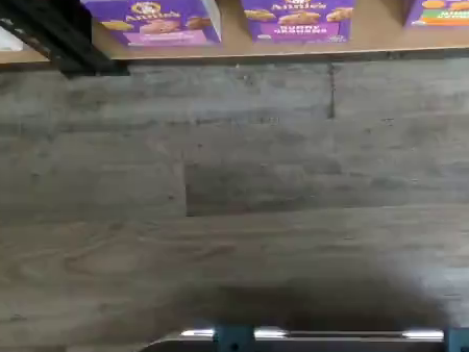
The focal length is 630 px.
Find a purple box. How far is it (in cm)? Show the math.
Position in the image: (313, 15)
Opposite edges: (245, 13), (352, 13)
Span in pixels = 352 - 245 = 107 px
Actual span ≈ 13.7 cm
Depth = focal length · actual span / span in pixels = 630 · 13.7 / 107 = 80.7 cm
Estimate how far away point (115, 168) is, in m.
0.998
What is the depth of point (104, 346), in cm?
99.4
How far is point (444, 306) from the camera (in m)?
0.979
